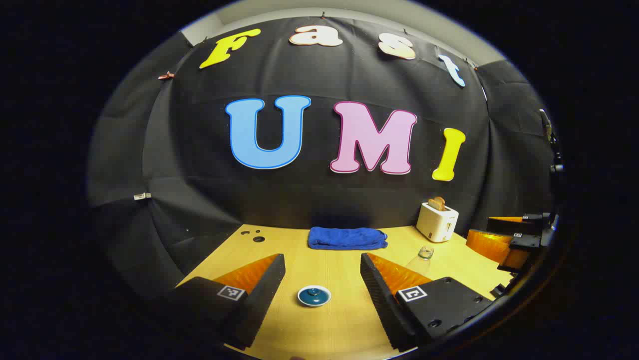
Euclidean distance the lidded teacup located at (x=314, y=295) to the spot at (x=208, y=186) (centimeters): 66.6
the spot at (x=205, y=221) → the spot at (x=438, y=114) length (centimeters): 128.1
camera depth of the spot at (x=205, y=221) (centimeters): 64.9
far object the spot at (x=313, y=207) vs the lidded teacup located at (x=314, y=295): spot at (x=313, y=207)
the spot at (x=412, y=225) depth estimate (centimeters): 71.1
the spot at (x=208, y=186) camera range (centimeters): 62.1
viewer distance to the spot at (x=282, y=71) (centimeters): 48.2
